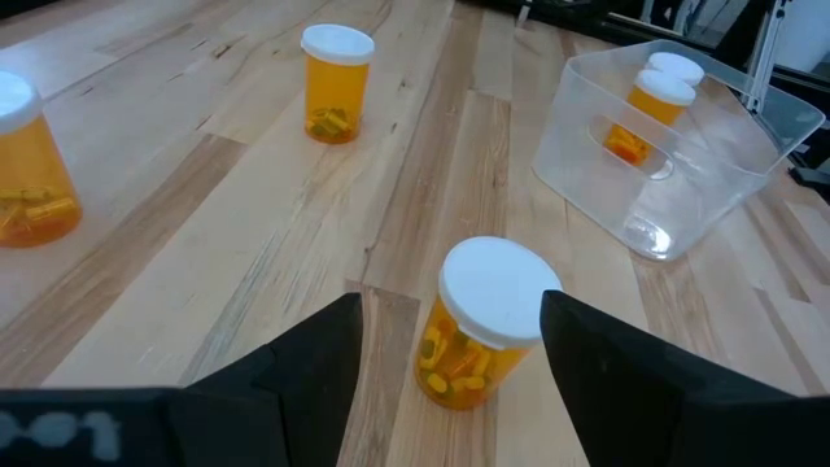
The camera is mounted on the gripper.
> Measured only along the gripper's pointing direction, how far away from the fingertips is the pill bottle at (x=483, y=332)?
26 millimeters
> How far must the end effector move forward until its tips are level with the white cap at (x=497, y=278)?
45 millimeters
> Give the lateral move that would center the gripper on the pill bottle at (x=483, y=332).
12 millimeters to the right
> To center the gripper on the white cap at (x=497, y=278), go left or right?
right
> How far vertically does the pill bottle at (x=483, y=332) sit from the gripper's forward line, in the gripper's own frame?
23 millimeters down
